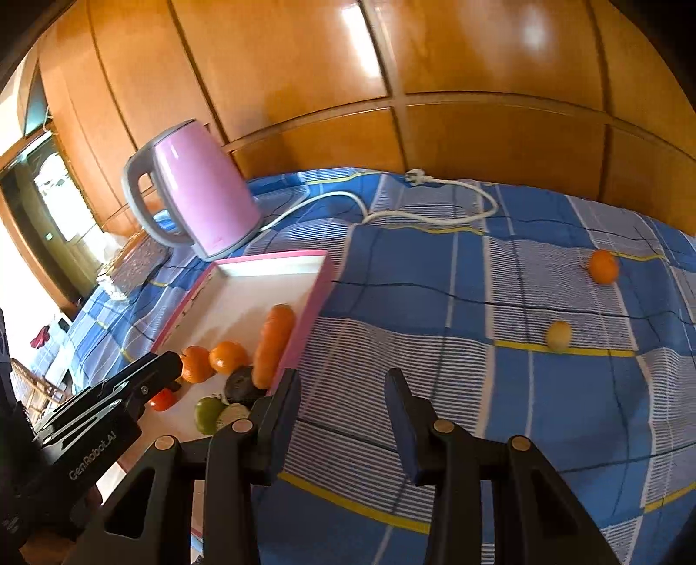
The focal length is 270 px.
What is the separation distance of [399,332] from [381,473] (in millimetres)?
124

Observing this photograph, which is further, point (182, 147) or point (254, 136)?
point (254, 136)

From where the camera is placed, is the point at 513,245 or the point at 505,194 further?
the point at 505,194

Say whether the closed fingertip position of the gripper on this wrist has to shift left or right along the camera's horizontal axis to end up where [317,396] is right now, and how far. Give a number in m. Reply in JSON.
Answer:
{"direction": "left", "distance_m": 0.021}

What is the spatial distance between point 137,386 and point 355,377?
0.161 meters

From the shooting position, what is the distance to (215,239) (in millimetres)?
398

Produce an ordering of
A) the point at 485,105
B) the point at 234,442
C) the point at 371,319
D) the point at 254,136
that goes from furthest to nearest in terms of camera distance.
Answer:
the point at 254,136, the point at 485,105, the point at 371,319, the point at 234,442

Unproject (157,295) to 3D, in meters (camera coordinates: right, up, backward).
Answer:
(-0.361, 0.016, -0.434)

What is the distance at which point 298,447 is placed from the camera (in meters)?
0.181

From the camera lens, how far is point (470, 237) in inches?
11.51

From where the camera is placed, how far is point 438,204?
1.113 feet

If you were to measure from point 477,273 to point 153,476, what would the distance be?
297 mm

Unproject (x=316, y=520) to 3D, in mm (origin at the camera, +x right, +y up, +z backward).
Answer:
(-18, -147, -138)

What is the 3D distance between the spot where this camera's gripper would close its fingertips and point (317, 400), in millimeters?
90

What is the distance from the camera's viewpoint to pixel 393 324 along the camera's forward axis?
0.242 metres

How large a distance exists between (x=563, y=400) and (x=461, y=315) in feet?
0.403

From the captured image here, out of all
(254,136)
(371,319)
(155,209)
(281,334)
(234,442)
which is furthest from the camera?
(155,209)

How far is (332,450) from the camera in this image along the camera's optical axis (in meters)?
0.173

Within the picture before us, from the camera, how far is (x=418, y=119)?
355 mm

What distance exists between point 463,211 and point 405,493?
0.327m

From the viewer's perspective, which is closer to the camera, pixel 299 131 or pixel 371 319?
pixel 371 319

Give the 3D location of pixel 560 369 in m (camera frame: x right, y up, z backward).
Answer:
(0.181, -0.055, -0.162)

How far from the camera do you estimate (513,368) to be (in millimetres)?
179

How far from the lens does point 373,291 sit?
278mm

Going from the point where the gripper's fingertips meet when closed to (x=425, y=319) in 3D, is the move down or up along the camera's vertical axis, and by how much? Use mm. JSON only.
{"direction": "up", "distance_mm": 22}

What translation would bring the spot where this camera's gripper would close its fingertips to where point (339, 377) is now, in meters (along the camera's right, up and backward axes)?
(-0.003, -0.025, -0.088)

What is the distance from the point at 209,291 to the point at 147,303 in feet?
0.694
